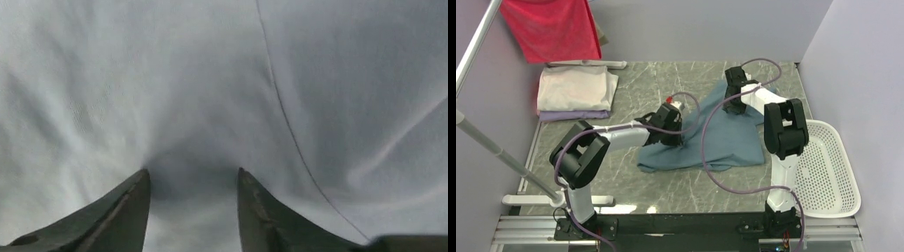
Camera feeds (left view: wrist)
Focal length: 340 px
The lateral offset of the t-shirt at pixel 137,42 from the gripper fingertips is 21 millimeters left.
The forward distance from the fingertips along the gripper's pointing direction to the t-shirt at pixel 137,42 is 29 millimeters.
